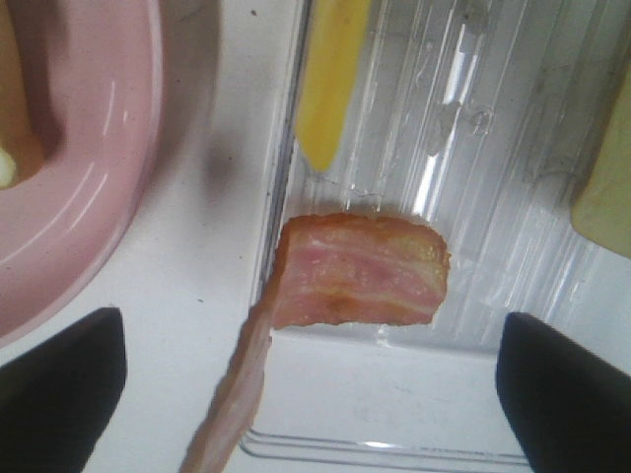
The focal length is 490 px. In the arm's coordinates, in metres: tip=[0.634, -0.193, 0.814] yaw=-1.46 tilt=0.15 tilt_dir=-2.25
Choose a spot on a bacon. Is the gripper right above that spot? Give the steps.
Bacon: at (345, 266)
Spot straight below the gripper: (297, 240)
Offset right in the picture: about 0.018 m
Offset up in the picture: about -0.013 m
Picture right, in the arm's axes = (cos(yaw), sin(yaw)) = (cos(-1.46), sin(-1.46)) = (0.111, -0.994)
Picture up, in the arm's axes = (-sin(yaw), cos(yaw)) = (0.994, 0.111)
Move = offset right * picture right + offset up * picture up = 0.018 * (0.111, -0.994) + (-0.013) * (0.994, 0.111) = (-0.011, -0.019) m
New position = tip + move = (0.634, -0.193) + (-0.011, -0.019) = (0.623, -0.212) m
Length of the move = sqrt((-0.011)^2 + (-0.019)^2) = 0.022 m
Lined up (within 0.02 m)? 0.022 >= 0.02, so no
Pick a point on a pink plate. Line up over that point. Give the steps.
Pink plate: at (91, 53)
Spot straight below the gripper: (297, 240)
Offset right in the picture: about -0.060 m
Offset up in the picture: about 0.058 m
Picture right, in the arm's axes = (cos(yaw), sin(yaw)) = (cos(-1.46), sin(-1.46)) = (0.111, -0.994)
Picture up, in the arm's axes = (-sin(yaw), cos(yaw)) = (0.994, 0.111)
Move = offset right * picture right + offset up * picture up = -0.060 * (0.111, -0.994) + 0.058 * (0.994, 0.111) = (0.051, 0.066) m
New position = tip + move = (0.634, -0.193) + (0.051, 0.066) = (0.685, -0.127) m
Length of the move = sqrt(0.051^2 + 0.066^2) = 0.083 m
Lined up before the move (within 0.02 m)? 0.083 >= 0.02, so no
